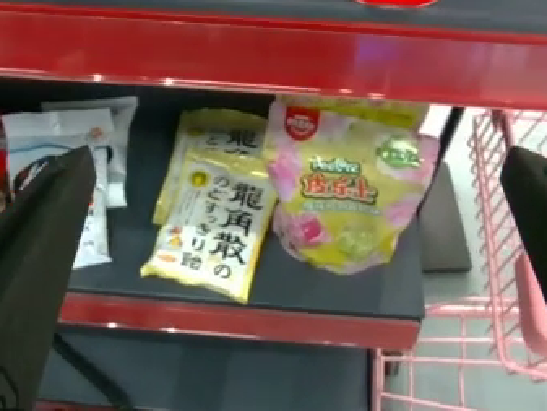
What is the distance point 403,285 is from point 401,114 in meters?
0.208

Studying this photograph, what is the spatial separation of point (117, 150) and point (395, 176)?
1.220 feet

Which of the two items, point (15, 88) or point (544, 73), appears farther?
point (15, 88)

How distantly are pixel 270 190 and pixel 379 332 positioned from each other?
0.698 feet

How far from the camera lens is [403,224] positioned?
1.927 ft

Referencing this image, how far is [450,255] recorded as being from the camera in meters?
1.200

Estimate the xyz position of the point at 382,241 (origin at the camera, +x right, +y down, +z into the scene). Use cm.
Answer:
(12.0, 3.9, 59.4)

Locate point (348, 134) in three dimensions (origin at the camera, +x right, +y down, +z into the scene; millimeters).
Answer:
(73, -71, 522)

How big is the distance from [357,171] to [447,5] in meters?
0.228

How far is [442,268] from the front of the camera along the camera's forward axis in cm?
118.9

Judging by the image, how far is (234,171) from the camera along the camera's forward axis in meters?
0.679

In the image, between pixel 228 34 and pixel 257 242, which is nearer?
pixel 228 34

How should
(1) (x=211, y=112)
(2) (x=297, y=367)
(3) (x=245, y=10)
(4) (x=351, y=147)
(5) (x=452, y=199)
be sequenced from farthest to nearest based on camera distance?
(5) (x=452, y=199) → (2) (x=297, y=367) → (1) (x=211, y=112) → (4) (x=351, y=147) → (3) (x=245, y=10)

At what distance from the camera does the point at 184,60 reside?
351 millimetres

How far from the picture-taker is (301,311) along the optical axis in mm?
608

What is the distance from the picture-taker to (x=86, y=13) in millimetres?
328

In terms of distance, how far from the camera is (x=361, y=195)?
541 millimetres

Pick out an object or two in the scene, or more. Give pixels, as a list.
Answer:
- pink cart (476, 377)
